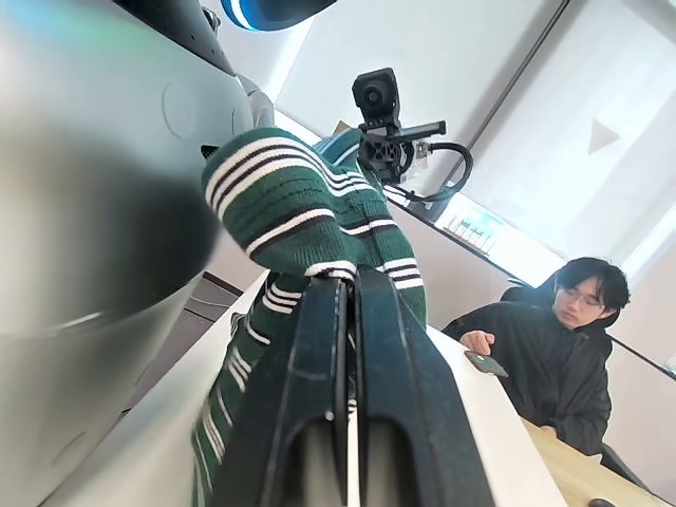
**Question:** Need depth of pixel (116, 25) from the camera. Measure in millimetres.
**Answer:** 118

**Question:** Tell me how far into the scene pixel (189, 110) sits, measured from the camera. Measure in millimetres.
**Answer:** 153

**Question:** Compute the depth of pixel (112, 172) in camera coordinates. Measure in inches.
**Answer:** 4.8

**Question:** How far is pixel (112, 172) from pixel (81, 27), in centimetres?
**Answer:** 4.8

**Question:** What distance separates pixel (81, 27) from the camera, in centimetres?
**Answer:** 10.6

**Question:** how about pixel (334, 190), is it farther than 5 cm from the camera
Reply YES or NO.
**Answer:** YES

